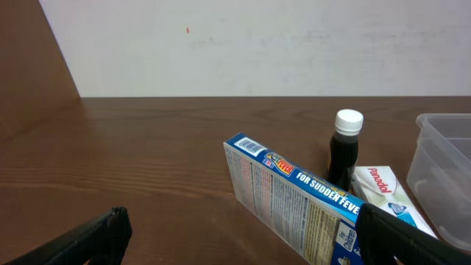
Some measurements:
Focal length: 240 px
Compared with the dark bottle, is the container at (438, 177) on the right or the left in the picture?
right
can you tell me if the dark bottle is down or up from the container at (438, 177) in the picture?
up
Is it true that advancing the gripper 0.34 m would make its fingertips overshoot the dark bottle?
yes
